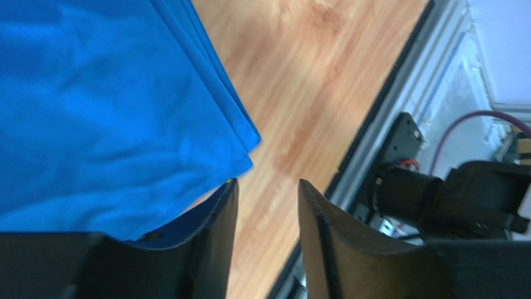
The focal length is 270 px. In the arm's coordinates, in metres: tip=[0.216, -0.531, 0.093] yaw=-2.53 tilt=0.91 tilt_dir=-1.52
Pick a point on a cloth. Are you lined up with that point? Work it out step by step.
Cloth: pixel (130, 133)
Going straight down, the gripper lands at: (213, 164)
Error right in the picture ~ -0.059 m
Error up in the picture ~ 0.026 m
Picture right, in the arm's axes = (cos(yaw), sin(yaw)) = (cos(-2.53), sin(-2.53)) = (-0.819, -0.574)
Picture up, in the arm's axes = (-sin(yaw), cos(yaw)) = (0.574, -0.819)
Move = error right * picture right + error up * picture up = -0.059 * (-0.819, -0.574) + 0.026 * (0.574, -0.819) = (0.063, 0.013) m
New position = tip + move = (0.216, -0.531) + (0.063, 0.013) = (0.279, -0.518) m
Length of the move = sqrt(0.063**2 + 0.013**2) = 0.064 m
Lined up (within 0.02 m)? 0.064 >= 0.02, so no
